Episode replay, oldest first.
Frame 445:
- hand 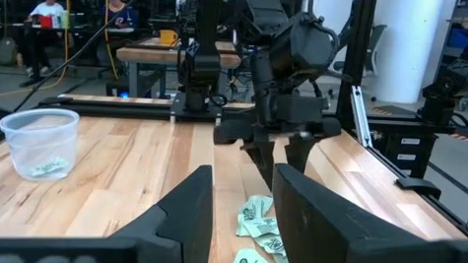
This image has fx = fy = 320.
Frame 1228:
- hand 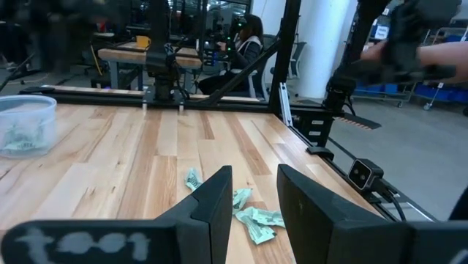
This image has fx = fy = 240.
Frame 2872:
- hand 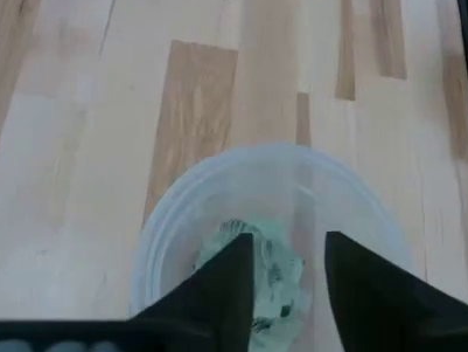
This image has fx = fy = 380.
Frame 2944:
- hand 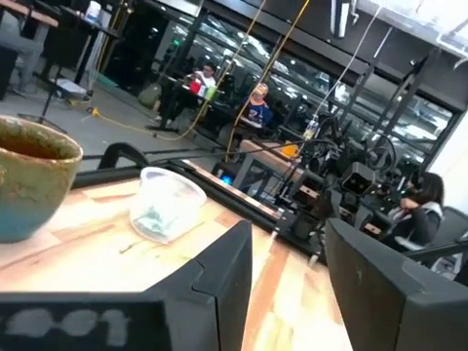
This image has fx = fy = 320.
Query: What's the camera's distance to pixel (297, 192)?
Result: 56.4 cm
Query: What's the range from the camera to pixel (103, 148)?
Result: 313.3 cm
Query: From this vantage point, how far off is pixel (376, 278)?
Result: 6.7 cm
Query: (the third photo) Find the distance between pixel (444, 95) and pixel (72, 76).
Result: 27.7 cm
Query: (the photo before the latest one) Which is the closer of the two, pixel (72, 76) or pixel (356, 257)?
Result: pixel (356, 257)
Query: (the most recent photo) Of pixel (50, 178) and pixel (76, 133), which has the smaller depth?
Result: pixel (50, 178)
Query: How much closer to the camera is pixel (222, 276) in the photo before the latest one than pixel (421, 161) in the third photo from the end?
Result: 262.0 cm
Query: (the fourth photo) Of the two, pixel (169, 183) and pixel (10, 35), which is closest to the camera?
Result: pixel (169, 183)
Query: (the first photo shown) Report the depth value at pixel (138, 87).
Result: 210.1 cm
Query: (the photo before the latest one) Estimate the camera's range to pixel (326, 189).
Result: 16.5 cm
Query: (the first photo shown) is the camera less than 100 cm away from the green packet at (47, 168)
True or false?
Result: true
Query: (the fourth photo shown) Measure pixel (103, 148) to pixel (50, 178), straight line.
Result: 300.6 cm
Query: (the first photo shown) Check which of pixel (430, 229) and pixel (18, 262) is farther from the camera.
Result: pixel (430, 229)
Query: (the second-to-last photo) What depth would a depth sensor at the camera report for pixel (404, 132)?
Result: 27.8 cm
